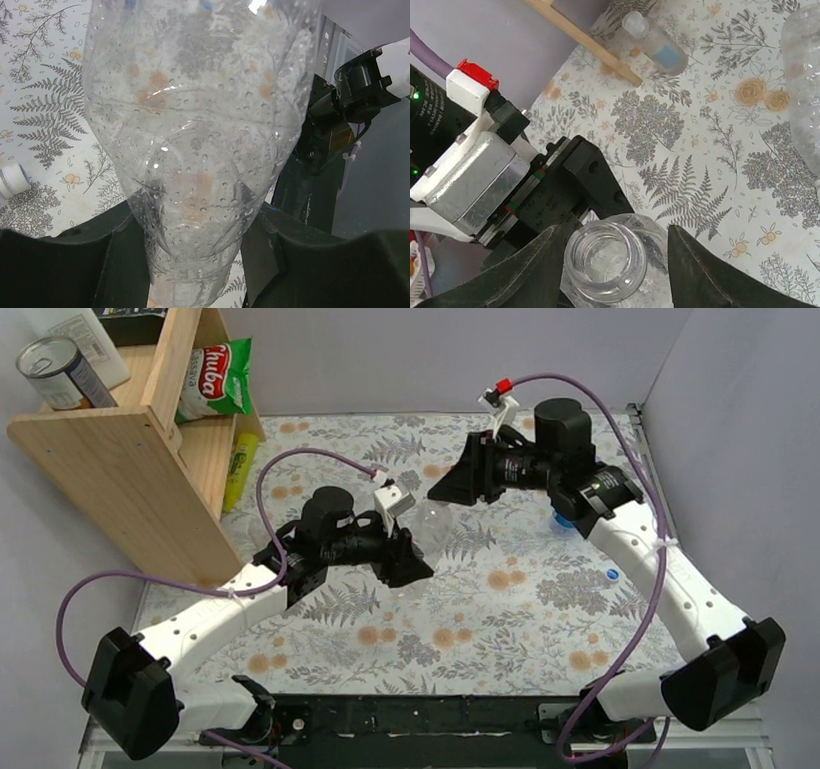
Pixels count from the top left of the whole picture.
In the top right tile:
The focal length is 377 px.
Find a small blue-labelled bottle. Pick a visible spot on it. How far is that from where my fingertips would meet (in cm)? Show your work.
Where the fingertips would meet: pixel (615, 233), depth ≈ 14.9 cm
Small blue-labelled bottle: pixel (655, 44), depth ≈ 50.9 cm
Forward = object depth − fingertip depth = 50.9 − 14.9 = 36.0 cm
Right of the fingertips ≈ 5.1 cm
Down from the fingertips ≈ -21.0 cm
Total distance = √(forward² + right² + down²) = √(36.0² + 5.1² + (-21.0)²) = 42.0 cm
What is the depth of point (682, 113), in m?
0.54
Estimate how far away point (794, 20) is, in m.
0.41
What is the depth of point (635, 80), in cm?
59.9
